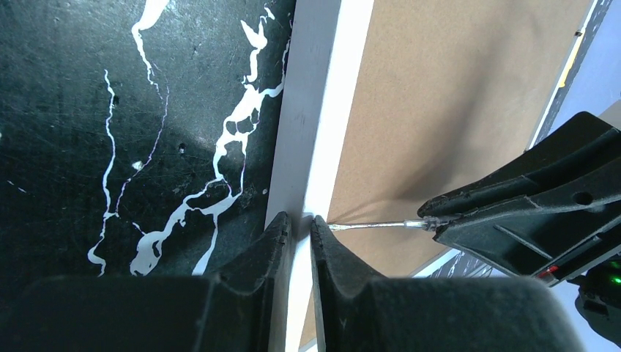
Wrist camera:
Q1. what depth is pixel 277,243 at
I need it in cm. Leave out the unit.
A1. 10

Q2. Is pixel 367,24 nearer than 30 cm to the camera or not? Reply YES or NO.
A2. YES

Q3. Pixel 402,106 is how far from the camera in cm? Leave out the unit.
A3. 18

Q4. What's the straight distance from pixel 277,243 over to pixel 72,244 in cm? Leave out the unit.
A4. 7

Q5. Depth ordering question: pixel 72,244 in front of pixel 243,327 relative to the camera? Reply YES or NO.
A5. NO

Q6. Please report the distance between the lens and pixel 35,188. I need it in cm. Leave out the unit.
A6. 9

